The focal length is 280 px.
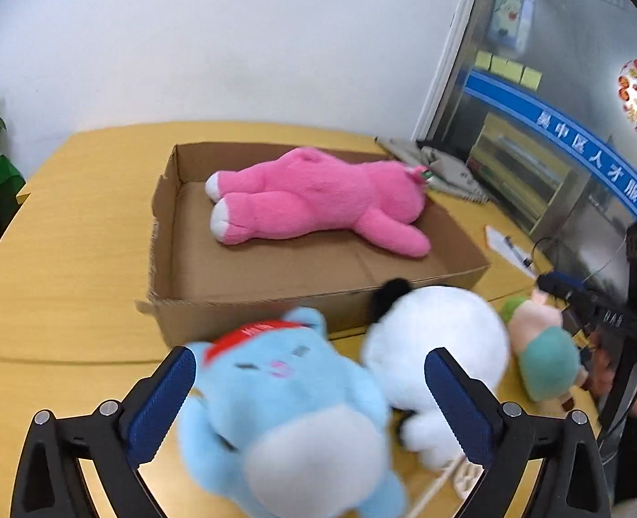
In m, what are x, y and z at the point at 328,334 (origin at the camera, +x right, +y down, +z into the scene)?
(0.010, 0.081, 0.292)

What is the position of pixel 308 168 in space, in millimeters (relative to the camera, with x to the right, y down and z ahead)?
(-12, -119, 356)

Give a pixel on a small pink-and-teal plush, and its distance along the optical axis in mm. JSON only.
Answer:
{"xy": [541, 354], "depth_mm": 271}

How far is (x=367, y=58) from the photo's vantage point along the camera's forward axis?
0.76m

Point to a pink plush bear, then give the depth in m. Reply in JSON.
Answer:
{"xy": [314, 202], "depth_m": 0.355}

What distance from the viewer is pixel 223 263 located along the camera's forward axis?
0.33 m

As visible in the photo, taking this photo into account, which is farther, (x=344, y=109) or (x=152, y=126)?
(x=344, y=109)

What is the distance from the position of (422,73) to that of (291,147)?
2.567 feet

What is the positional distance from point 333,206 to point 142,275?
260 mm

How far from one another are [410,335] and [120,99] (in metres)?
0.94

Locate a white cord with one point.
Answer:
[428, 499]

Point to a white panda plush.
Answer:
(441, 340)

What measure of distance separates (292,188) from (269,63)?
622 mm

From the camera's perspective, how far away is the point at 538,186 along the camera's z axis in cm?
69.7

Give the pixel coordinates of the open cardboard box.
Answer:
(165, 245)

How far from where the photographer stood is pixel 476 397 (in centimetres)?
7.1

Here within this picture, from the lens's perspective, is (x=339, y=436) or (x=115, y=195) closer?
(x=339, y=436)

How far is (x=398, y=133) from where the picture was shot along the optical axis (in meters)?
1.03

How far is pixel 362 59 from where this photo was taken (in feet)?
2.50

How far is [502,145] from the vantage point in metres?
0.80

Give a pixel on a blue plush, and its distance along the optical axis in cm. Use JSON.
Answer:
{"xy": [283, 413], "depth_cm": 14.5}

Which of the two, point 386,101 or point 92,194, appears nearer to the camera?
point 92,194

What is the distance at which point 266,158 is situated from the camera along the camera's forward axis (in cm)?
47.0
